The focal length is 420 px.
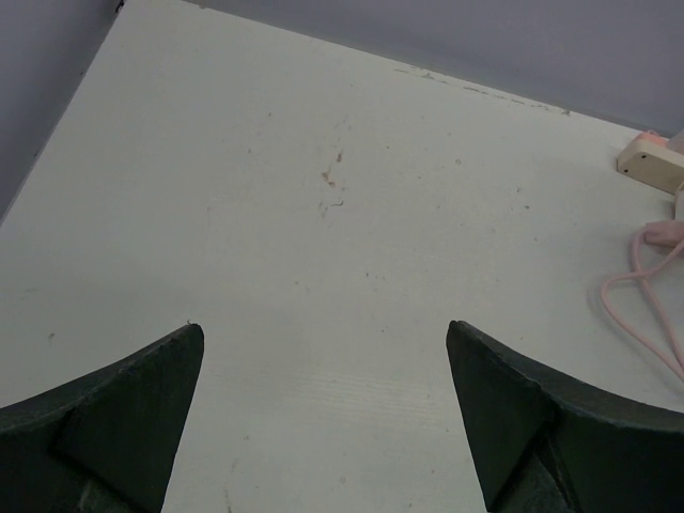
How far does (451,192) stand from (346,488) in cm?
35.5

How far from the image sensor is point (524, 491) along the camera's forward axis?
0.09m

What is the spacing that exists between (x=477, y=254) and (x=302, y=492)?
0.32 metres

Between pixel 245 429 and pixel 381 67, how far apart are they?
0.50 meters

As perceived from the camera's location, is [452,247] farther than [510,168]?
No

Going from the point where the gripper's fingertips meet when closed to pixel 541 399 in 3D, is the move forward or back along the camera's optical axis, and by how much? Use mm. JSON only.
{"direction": "back", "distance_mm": 67}

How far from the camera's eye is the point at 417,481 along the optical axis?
37.8cm

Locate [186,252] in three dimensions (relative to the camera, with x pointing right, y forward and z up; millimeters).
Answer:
(-163, 417, 7)

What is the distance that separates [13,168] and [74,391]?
1.515 ft

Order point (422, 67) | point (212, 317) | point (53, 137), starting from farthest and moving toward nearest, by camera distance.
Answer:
point (422, 67), point (53, 137), point (212, 317)

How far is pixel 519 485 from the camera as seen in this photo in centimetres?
9.0

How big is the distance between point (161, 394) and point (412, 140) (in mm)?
495

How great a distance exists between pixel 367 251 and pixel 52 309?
30.5 cm

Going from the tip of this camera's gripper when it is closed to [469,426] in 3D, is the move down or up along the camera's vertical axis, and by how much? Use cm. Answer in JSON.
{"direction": "down", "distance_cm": 2.6}

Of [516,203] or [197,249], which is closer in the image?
[197,249]

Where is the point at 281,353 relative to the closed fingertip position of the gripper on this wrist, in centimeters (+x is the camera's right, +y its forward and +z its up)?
(-5.6, 25.0, -6.5)

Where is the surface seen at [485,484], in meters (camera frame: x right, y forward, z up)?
(0.037, 0.112, -0.061)

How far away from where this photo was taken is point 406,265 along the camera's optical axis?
46.8 cm

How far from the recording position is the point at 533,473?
0.08 meters

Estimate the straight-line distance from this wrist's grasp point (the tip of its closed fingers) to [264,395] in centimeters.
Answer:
26.0

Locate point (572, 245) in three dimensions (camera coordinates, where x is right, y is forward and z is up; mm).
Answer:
(290, 537, 19)

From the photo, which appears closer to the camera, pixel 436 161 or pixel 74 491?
pixel 74 491

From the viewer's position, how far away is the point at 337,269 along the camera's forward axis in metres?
0.45

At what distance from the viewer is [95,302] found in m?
0.38

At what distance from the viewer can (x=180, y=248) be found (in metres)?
0.42

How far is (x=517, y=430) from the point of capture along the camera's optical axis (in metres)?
0.09

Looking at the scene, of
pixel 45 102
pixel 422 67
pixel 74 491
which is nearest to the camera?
pixel 74 491
